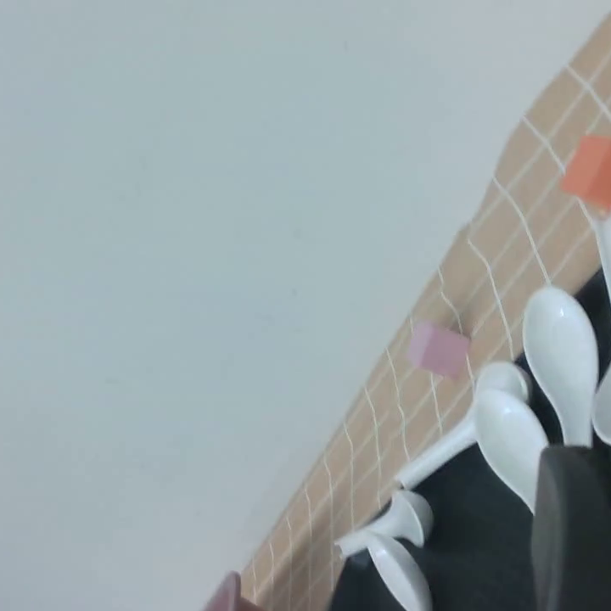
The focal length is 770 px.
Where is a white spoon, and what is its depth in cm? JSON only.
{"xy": [557, 329], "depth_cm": 42.7}
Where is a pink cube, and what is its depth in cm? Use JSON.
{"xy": [440, 346], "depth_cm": 58.1}
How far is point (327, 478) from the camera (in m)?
0.764
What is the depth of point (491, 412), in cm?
45.5
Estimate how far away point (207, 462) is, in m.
0.812
